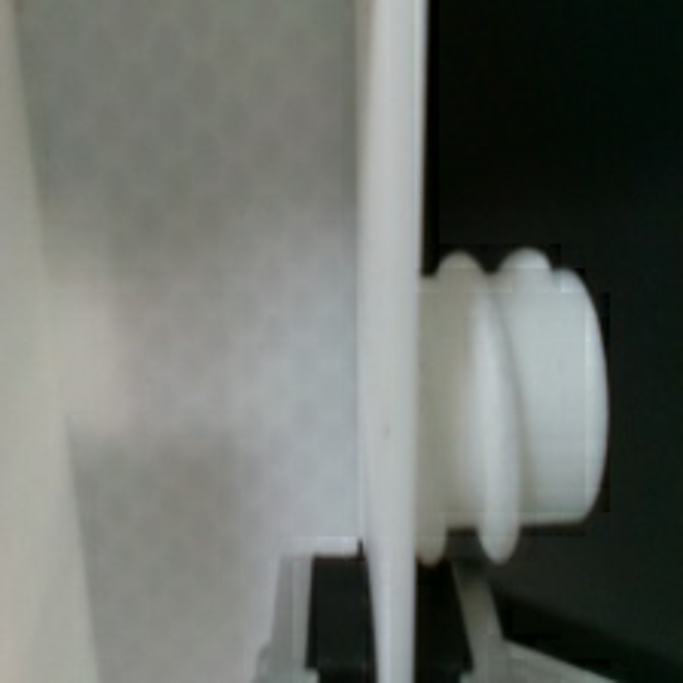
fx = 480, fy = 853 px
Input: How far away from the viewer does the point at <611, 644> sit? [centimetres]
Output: 11.8 cm
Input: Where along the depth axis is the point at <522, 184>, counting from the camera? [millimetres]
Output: 99 mm
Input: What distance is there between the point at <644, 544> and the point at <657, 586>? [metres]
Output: 0.008 m
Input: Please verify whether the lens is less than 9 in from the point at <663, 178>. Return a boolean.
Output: True
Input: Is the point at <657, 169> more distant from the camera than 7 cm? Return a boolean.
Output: True
